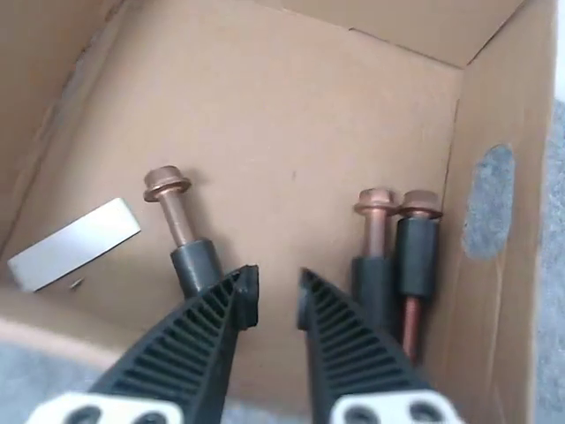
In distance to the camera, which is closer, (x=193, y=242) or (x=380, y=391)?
(x=380, y=391)

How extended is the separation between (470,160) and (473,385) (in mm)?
99

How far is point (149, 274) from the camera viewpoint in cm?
17.0

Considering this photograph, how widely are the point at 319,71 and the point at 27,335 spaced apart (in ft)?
0.56

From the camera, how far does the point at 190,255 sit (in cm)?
16.2

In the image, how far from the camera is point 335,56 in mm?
210

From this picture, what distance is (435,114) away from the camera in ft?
0.69

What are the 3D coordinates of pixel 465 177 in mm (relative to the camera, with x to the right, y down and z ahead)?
(81, -16, 185)

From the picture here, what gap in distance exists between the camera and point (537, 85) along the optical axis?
0.15 m

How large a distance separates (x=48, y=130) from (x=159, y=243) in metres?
0.07

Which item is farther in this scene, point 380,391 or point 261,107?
point 261,107

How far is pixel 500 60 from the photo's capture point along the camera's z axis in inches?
7.36

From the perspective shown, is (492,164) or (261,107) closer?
(492,164)

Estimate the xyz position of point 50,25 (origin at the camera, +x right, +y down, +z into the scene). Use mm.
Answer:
(-94, -73, 155)

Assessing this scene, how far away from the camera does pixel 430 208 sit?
0.18 metres

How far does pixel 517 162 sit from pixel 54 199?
0.19 m

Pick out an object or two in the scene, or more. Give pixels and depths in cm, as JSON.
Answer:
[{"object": "white label", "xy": [75, 243], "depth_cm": 16.8}, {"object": "box floor", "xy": [291, 124], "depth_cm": 19.7}]

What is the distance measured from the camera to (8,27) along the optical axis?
136 millimetres
